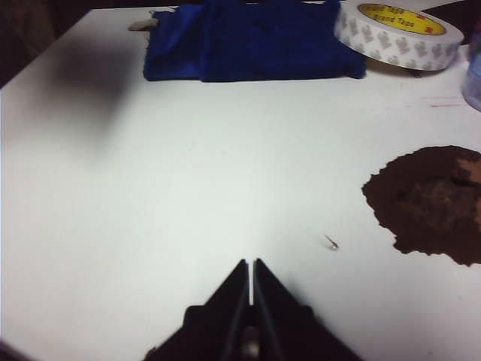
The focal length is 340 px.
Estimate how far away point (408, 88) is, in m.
0.299
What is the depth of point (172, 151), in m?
0.238
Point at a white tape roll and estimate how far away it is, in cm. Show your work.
Location: (398, 31)
Endpoints: (338, 14), (454, 56)
Size in pixels = sqrt((454 - 338)**2 + (56 - 14)**2) = 123 px
True size ~ 11.0 cm
Depth = focal length * true size / size in pixels = 340 * 11.0 / 123 = 30.4 cm
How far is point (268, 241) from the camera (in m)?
0.182
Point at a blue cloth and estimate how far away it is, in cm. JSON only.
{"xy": [252, 39], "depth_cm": 33.4}
